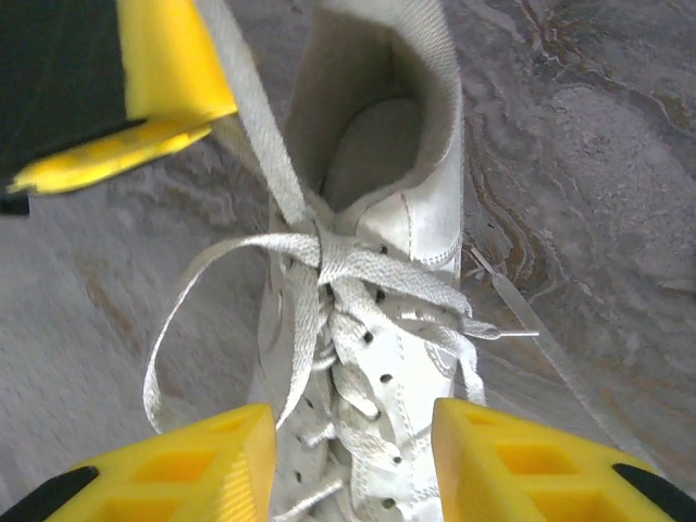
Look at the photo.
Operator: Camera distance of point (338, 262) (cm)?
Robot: 11.5
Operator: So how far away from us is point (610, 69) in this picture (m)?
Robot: 0.252
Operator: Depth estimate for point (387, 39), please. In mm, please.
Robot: 164
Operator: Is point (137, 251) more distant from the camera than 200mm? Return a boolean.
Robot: true
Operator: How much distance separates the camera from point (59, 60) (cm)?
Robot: 8.2
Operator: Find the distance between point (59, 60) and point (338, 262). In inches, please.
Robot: 2.9
